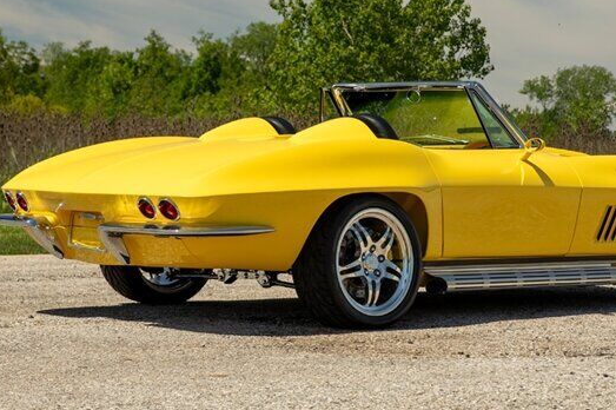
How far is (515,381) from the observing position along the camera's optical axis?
481 centimetres

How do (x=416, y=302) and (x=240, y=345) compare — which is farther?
(x=416, y=302)

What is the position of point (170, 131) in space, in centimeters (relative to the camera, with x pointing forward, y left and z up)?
(2062, 236, 127)

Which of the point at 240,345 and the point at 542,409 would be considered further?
the point at 240,345

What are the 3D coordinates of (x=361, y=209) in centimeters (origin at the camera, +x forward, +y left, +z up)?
(625, -28, -2)

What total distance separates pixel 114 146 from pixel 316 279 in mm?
1839

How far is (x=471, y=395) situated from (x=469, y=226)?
94.0 inches

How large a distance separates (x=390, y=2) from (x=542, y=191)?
37.4m

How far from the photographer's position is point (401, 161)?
256 inches

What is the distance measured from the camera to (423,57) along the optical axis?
141ft

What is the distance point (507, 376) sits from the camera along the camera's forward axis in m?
4.94

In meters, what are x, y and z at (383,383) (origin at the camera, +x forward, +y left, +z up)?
(4.81, -0.30, -0.72)

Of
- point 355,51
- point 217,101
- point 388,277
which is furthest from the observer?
point 217,101

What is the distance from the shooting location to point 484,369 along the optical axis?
5.14 m

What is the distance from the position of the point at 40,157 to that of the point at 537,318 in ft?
43.4

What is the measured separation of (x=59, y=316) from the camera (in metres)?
7.10

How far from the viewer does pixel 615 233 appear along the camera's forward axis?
758 centimetres

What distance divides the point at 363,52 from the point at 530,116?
19.1 m

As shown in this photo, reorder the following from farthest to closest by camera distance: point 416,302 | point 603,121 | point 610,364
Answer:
1. point 603,121
2. point 416,302
3. point 610,364

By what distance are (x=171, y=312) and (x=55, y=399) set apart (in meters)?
2.68

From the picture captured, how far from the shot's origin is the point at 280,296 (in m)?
8.39

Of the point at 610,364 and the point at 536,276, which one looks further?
the point at 536,276

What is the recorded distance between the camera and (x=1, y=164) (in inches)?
728
